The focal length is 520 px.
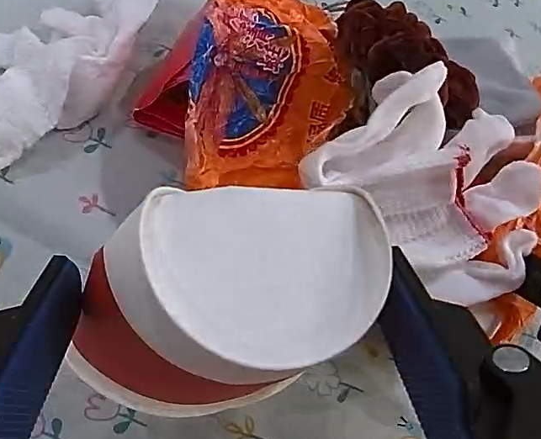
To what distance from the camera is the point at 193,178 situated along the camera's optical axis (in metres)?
0.197

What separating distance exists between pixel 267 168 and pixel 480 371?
6.24 inches

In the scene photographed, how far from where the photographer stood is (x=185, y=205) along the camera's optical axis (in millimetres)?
98

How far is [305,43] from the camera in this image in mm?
226

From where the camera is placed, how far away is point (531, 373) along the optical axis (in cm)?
7.7

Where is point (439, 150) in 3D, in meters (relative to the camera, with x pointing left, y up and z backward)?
(-0.064, 0.024, -0.187)

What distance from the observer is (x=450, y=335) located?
0.090 m

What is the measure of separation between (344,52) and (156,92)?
8.9 cm

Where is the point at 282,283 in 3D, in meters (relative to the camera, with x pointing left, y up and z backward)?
(-0.002, -0.012, -0.098)

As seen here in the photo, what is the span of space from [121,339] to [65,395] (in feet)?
0.324

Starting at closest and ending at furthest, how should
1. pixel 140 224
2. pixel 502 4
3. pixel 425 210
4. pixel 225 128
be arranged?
pixel 140 224 → pixel 425 210 → pixel 225 128 → pixel 502 4

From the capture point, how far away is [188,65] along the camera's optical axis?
0.689 feet

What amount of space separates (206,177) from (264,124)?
1.98 inches

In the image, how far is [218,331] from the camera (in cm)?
9.1

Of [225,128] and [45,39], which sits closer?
[225,128]

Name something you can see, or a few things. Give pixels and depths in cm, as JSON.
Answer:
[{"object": "crumpled white tissue", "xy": [60, 64], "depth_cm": 21.5}, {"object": "red-and-white paper cup", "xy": [246, 299], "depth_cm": 9.5}]

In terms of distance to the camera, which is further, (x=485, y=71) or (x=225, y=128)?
(x=485, y=71)

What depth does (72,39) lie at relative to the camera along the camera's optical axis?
22.0 cm
